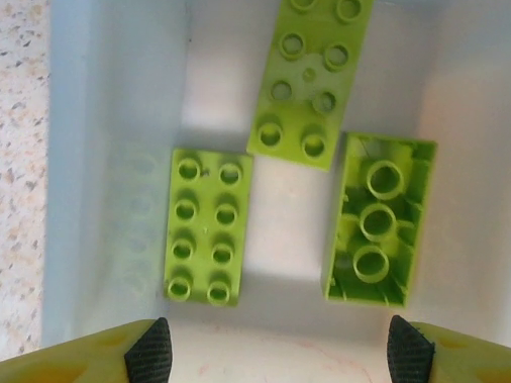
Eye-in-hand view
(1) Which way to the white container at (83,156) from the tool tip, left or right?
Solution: Left.
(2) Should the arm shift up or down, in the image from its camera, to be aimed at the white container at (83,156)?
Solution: Up.
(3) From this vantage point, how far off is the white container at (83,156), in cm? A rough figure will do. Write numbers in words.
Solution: Nine centimetres.
